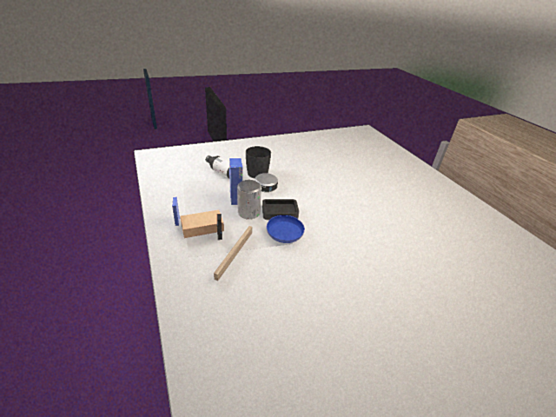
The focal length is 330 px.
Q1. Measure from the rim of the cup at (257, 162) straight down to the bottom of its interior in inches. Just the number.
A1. 3.6

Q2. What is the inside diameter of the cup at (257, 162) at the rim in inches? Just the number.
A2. 3.7

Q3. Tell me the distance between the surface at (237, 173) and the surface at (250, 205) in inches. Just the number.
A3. 4.5

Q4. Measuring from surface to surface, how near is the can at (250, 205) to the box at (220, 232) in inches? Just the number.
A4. 3.7

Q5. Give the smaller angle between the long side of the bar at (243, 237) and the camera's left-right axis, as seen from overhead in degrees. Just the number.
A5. 69

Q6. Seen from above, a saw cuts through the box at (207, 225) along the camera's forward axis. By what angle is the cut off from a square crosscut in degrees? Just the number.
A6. 20

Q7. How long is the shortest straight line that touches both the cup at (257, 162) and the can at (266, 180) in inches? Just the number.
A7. 0.4

